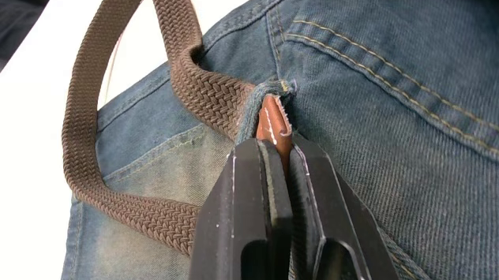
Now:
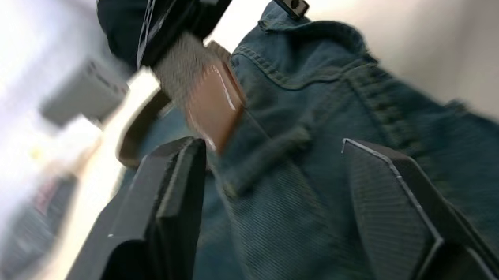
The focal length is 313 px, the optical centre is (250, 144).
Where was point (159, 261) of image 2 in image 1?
on the gripper
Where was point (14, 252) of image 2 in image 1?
out of view
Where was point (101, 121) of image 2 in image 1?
out of view
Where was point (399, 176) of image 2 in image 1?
on the gripper
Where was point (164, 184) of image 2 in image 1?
on the gripper
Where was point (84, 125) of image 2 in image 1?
out of view
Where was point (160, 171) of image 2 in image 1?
on the gripper
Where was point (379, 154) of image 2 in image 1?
on the gripper
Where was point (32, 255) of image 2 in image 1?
out of view
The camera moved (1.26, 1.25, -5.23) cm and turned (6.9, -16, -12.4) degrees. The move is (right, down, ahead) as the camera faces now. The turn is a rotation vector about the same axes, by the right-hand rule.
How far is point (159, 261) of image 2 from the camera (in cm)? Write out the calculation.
Same point in image 1: it moves with the camera, so can't triangulate
Estimated depth ≈ 6.0 cm
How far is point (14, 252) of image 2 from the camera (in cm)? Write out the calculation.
Same point in image 1: out of view, so can't triangulate
Estimated depth ≈ 48.3 cm
